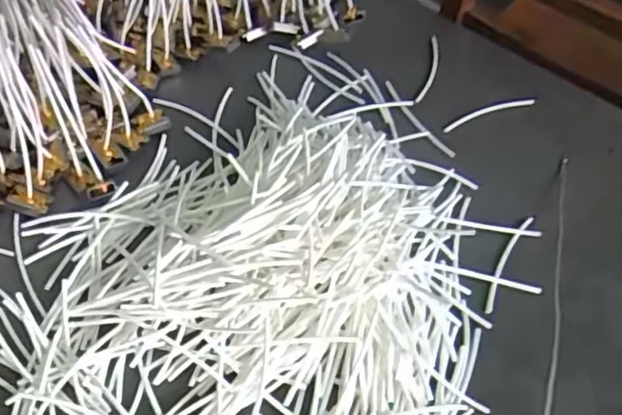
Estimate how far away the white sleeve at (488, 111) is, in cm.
70.1
